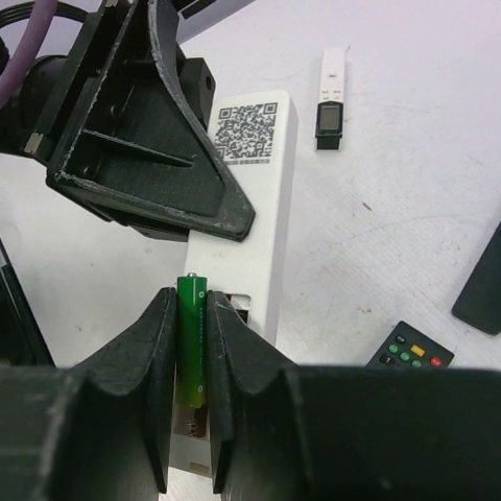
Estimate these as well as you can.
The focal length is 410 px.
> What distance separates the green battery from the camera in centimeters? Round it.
About 13 cm.
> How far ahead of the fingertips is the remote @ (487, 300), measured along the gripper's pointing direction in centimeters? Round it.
About 10 cm.
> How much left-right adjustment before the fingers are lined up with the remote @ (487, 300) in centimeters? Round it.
Right by 24 cm.
